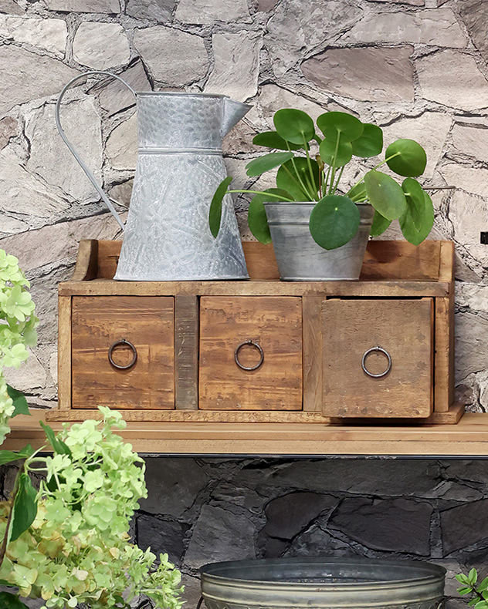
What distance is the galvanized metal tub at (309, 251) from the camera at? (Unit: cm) ~190.4 centimeters
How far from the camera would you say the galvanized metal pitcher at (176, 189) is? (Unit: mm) ~1959 millimeters
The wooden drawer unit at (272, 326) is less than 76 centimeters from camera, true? no
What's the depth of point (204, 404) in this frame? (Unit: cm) ~191.5 centimeters
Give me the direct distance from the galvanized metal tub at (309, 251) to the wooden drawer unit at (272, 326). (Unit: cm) ~11.9 centimeters
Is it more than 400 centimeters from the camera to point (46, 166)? no
